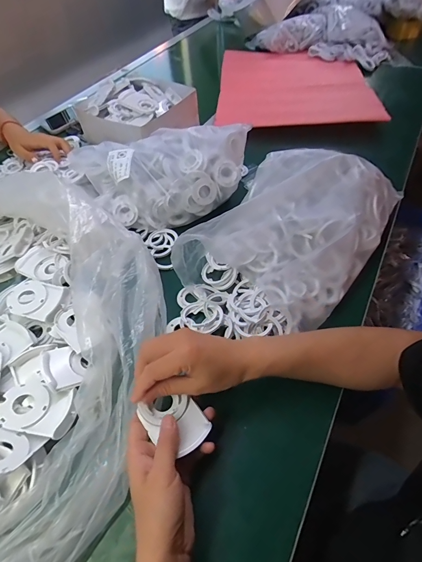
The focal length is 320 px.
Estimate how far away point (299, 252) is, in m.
0.46
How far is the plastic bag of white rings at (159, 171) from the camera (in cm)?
59.2
